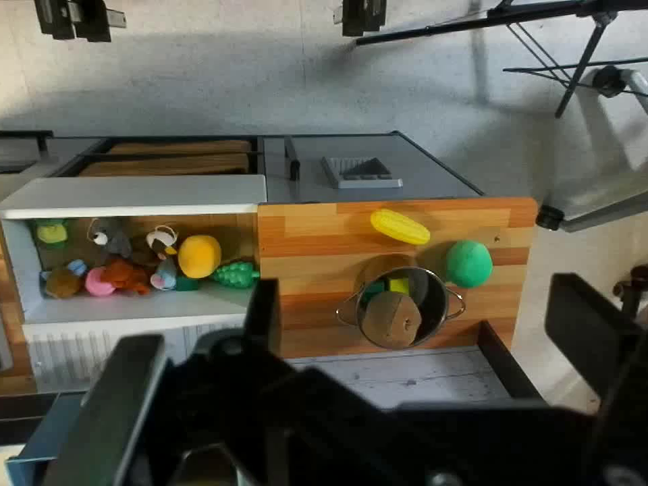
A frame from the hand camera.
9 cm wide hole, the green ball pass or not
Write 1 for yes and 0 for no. 1
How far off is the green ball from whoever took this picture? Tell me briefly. Close to 68.1 cm.
